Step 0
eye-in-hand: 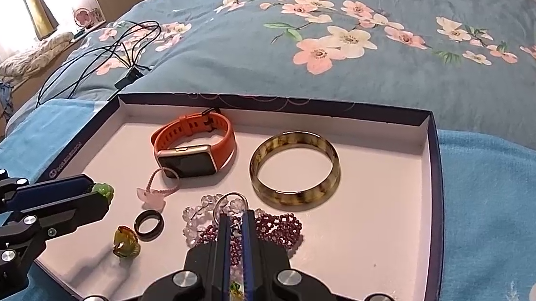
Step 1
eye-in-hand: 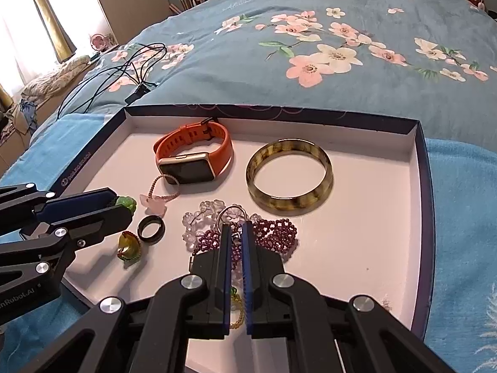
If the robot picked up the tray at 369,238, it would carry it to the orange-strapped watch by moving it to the left in the frame.
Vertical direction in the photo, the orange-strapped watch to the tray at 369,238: down.
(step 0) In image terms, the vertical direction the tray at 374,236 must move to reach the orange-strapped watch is up.
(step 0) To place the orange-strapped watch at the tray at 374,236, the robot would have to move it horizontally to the right in the image.
